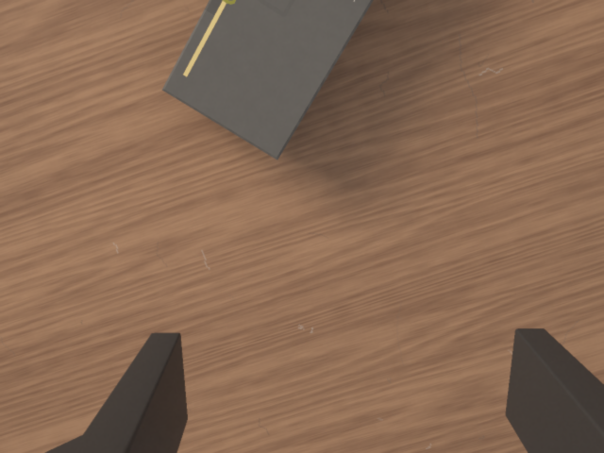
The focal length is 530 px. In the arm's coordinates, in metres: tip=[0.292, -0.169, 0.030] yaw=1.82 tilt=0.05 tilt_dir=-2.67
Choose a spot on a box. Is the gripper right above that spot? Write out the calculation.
Box: at (262, 63)
Spot straight below the gripper: (328, 247)
Error right in the image ≈ -0.022 m
Error up in the image ≈ 0.071 m
Image right, in the arm's axes = (cos(yaw), sin(yaw)) = (cos(1.82), sin(1.82)) = (-0.247, 0.969)
Image up, in the arm's axes = (-sin(yaw), cos(yaw)) = (-0.969, -0.247)
Move = error right × image right + error up × image up = -0.022 × (-0.247, 0.969) + 0.071 × (-0.969, -0.247) = (-0.063, -0.039) m
New position = tip + move = (0.292, -0.169) + (-0.063, -0.039) = (0.229, -0.208) m
Length of the move = √((-0.063)² + (-0.039)²) = 0.074 m
Lined up (within 0.02 m)? 0.074 ≥ 0.02, so no
